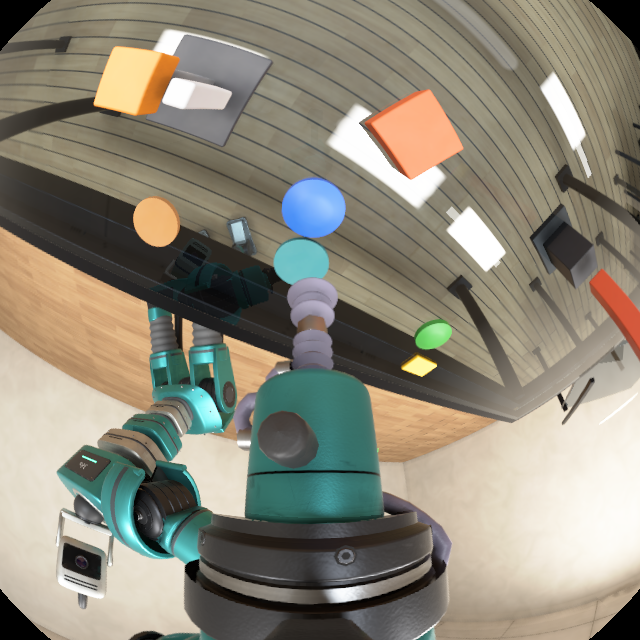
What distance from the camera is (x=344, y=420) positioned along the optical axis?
0.204 feet

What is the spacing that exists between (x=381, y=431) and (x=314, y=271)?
3083mm

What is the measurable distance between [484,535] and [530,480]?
114.7 centimetres

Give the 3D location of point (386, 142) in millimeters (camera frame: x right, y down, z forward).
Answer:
(52, -138, 158)

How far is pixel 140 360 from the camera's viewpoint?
177.2 cm

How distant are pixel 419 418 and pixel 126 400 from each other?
3633 mm

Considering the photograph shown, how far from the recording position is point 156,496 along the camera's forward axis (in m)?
0.245

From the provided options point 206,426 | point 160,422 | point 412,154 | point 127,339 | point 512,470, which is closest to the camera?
point 412,154

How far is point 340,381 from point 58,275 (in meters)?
2.177

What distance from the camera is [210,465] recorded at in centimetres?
269.6

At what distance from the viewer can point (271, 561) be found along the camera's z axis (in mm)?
28

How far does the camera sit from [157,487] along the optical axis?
268 mm

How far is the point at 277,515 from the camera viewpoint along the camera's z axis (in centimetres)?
4.4

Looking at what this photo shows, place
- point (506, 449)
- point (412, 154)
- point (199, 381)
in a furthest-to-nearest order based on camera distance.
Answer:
point (506, 449)
point (199, 381)
point (412, 154)

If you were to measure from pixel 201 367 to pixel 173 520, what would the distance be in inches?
20.35

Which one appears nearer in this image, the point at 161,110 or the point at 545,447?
the point at 161,110

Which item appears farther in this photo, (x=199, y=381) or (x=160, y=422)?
(x=199, y=381)

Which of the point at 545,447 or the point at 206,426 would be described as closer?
the point at 206,426

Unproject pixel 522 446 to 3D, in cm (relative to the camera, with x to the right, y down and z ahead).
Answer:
(306.3, 191.4, 259.7)

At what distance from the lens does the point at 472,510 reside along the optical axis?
2732 mm

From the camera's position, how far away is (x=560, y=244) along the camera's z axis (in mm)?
223

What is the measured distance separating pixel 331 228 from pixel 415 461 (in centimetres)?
529.7

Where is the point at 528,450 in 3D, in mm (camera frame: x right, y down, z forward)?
(3105, 1944, 2478)
